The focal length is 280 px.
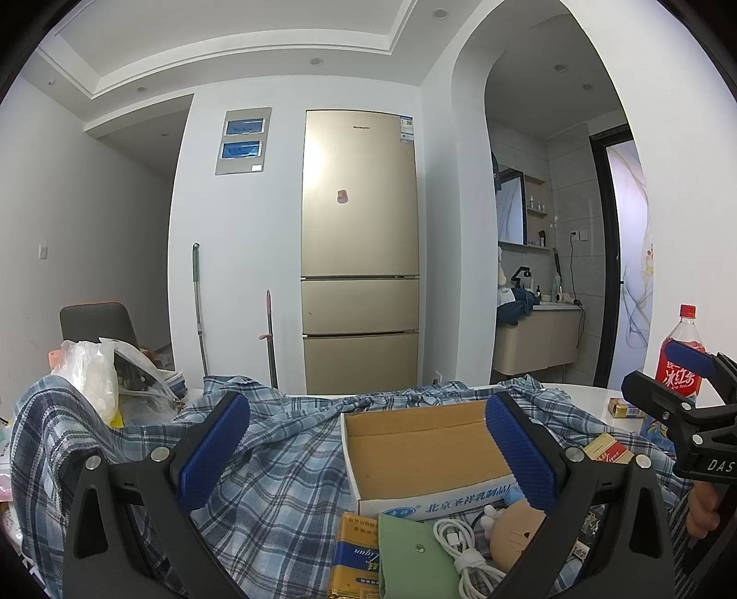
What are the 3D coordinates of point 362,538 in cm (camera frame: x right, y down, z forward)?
(-0.5, 18.0, 17.1)

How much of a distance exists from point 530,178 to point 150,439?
8.439 ft

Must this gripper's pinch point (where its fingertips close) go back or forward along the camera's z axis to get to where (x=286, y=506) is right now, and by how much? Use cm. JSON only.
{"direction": "forward", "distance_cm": 9.9}

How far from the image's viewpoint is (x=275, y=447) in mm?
343

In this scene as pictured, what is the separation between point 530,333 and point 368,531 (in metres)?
1.616

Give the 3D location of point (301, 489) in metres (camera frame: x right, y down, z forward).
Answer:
(-0.073, 0.196, 0.261)

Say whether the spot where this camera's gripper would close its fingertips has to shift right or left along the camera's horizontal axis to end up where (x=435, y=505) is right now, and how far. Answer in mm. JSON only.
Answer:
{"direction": "right", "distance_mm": 61}

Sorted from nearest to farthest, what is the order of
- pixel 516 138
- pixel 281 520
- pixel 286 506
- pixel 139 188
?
pixel 281 520, pixel 286 506, pixel 516 138, pixel 139 188

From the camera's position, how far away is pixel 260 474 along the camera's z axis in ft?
0.893

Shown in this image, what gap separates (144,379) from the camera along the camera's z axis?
0.361 meters

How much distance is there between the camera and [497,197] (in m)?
1.958

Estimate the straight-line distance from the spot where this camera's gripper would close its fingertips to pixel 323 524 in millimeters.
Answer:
189

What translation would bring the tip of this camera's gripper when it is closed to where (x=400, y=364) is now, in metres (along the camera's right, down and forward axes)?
(0.147, 0.213, 1.157)

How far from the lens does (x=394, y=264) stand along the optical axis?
123.4cm

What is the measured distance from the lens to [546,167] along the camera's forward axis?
6.207 feet

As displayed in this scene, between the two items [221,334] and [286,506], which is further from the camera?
[221,334]

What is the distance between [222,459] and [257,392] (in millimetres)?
447

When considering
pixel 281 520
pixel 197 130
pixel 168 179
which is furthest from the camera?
pixel 168 179

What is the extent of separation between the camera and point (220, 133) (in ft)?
4.687

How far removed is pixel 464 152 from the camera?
1.313m

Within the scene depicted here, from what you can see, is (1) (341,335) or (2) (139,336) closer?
(1) (341,335)

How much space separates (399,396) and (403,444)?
135mm

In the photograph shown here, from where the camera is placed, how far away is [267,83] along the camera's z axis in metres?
1.432

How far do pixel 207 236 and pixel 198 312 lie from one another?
0.476 m

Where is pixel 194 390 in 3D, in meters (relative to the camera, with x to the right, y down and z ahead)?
(-0.369, 0.169, 0.502)

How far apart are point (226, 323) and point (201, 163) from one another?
1.078m

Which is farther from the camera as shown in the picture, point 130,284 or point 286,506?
point 130,284
